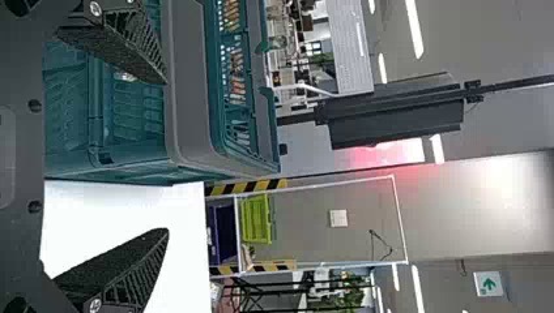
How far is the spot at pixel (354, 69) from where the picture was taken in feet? about 5.3 ft
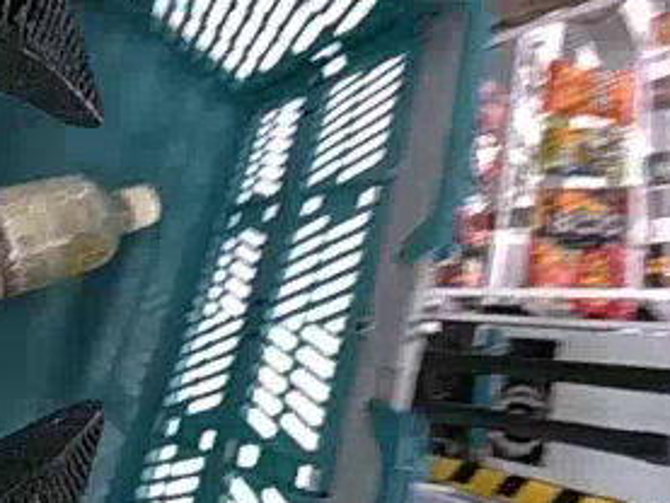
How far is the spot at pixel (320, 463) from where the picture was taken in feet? about 0.9 ft
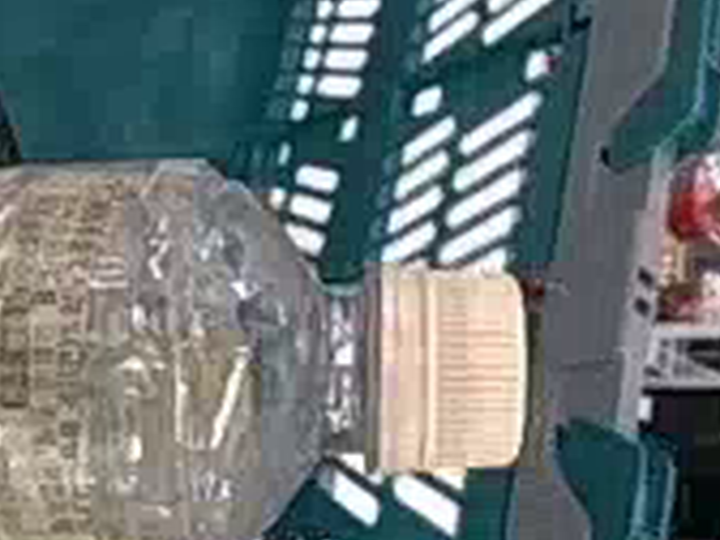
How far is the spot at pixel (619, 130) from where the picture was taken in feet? about 0.9 ft
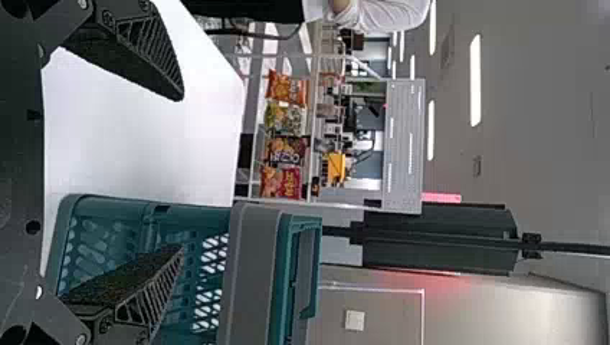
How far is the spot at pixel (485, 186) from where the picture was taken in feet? about 12.1 ft
